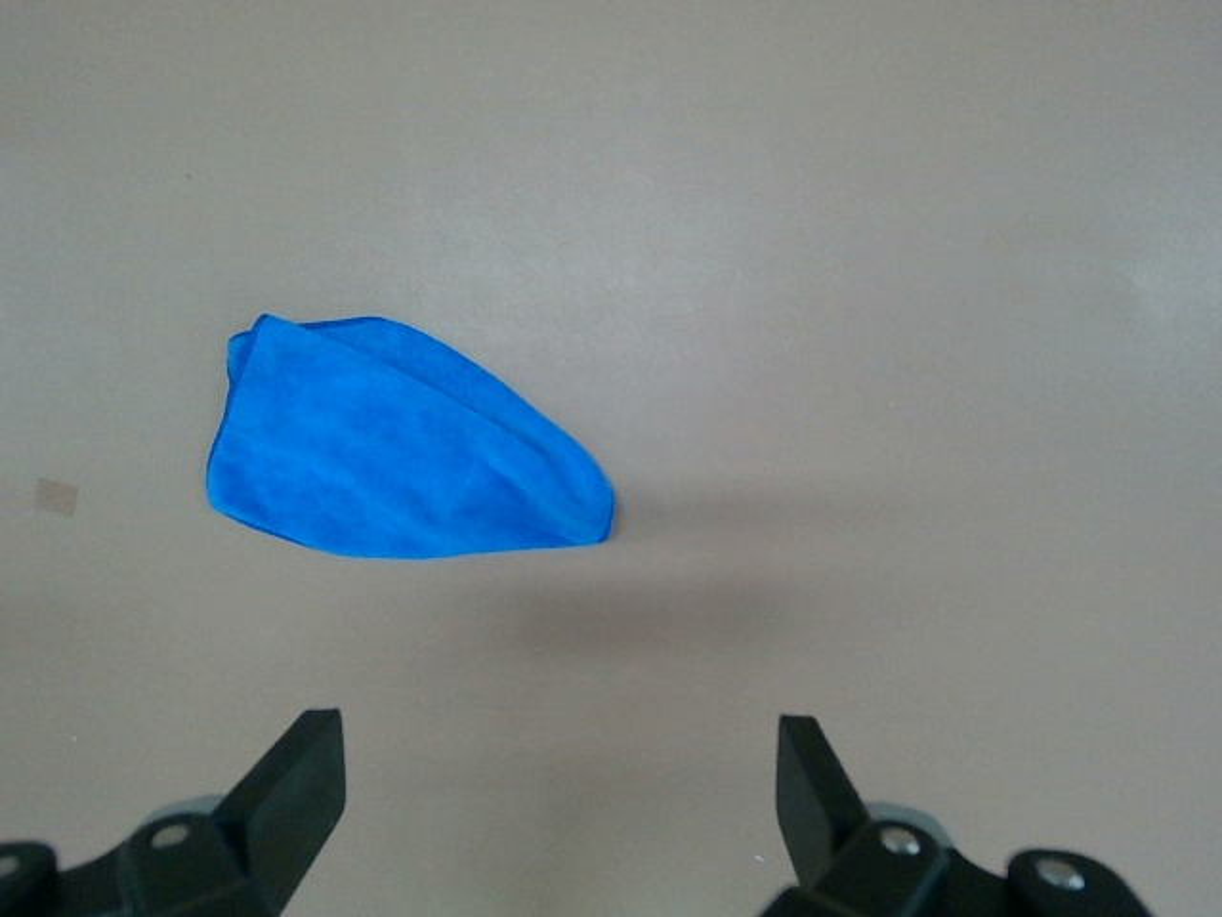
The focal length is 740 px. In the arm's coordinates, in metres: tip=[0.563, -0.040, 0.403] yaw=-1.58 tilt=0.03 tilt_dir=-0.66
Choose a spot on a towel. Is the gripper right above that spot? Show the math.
Towel: at (367, 444)
Spot straight below the gripper: (586, 493)
Error right in the picture ≈ -0.161 m
Error up in the picture ≈ 0.041 m
Picture right, in the arm's axes = (cos(yaw), sin(yaw)) = (cos(-1.58), sin(-1.58)) = (-0.009, -1.000)
Picture up, in the arm's axes = (-sin(yaw), cos(yaw)) = (1.000, -0.009)
Move = error right · picture right + error up · picture up = -0.161 · (-0.009, -1.000) + 0.041 · (1.000, -0.009) = (0.042, 0.161) m
New position = tip + move = (0.563, -0.040) + (0.042, 0.161) = (0.605, 0.121) m
Distance to move = √(0.042² + 0.161²) = 0.166 m
Lined up (within 0.02 m)? 0.166 ≥ 0.02, so no
